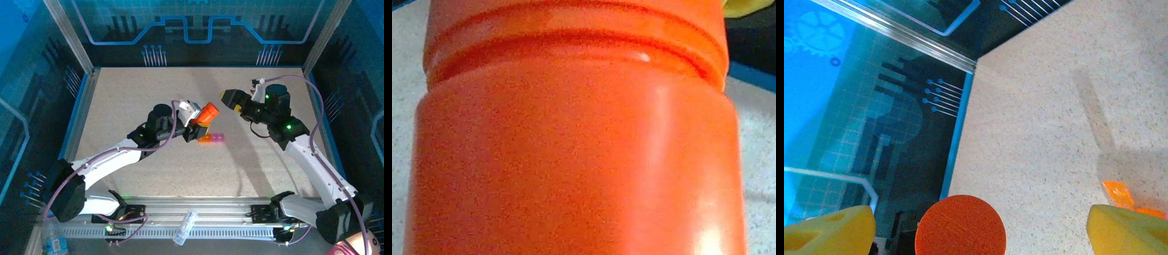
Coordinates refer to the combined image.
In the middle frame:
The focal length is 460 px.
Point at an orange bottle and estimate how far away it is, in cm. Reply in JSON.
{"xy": [575, 231], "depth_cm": 5.0}
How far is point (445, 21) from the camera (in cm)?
6.3
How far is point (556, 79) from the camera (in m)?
0.053
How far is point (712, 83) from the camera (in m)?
0.067
